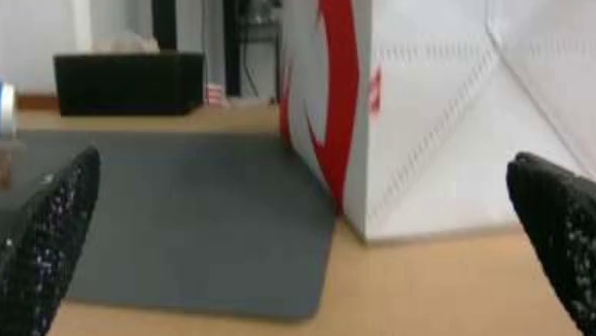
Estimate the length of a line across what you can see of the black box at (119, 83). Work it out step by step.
Actual span: about 23.9 cm
Edges: (57, 83), (202, 83)
Apparent span = 202 - 57 = 145 px
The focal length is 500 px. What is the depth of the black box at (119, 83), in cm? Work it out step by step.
Distance from the camera = focal length * actual span / apparent span = 500 * 23.9 / 145 = 82.4 cm
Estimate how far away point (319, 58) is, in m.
0.41
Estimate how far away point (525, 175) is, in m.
0.11
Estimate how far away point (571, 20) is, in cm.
34.9
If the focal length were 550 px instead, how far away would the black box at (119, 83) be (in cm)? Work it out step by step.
Distance from the camera = focal length * actual span / apparent span = 550 * 23.9 / 145 = 90.7 cm
